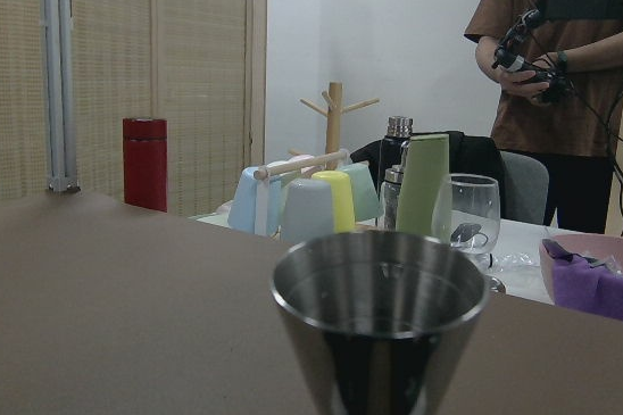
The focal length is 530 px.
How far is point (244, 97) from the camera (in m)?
1.992
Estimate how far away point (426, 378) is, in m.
0.105
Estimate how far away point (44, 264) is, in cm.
53.0
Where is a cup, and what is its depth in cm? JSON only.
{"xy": [380, 307], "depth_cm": 13.0}
